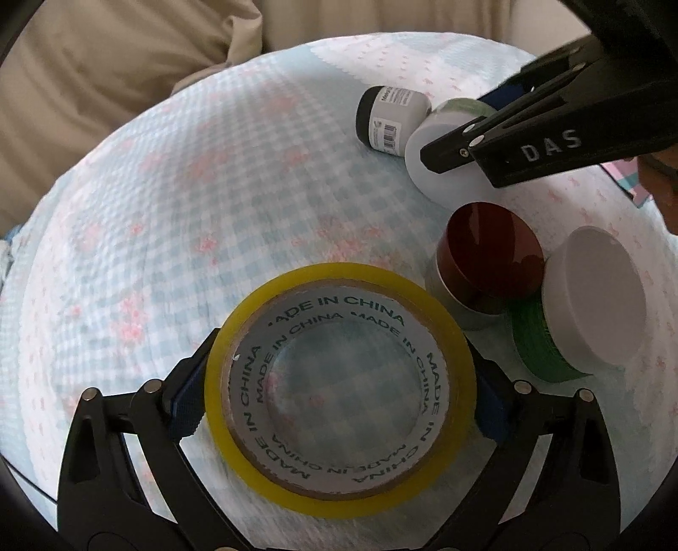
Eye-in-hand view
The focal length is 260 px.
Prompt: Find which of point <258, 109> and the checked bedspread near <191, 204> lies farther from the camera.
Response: Point <258, 109>.

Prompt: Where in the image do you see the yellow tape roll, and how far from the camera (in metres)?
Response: <339, 428>, 0.104 m

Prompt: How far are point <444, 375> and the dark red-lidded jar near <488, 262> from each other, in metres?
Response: 0.049 m.

